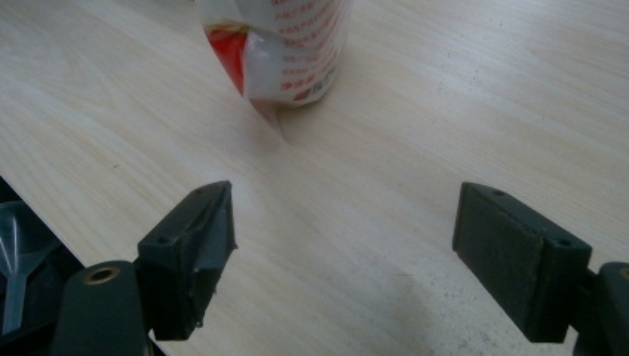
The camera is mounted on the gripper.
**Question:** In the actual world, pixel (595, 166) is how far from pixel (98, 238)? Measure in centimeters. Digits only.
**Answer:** 23.7

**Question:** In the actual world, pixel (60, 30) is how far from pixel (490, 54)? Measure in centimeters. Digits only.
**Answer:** 30.0

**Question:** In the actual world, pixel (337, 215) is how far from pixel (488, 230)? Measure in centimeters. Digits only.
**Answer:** 7.2

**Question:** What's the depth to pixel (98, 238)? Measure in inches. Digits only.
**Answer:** 5.7

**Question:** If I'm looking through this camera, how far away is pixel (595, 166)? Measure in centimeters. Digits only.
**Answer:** 15.5

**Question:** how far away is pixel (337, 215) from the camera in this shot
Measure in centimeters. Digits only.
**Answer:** 14.7

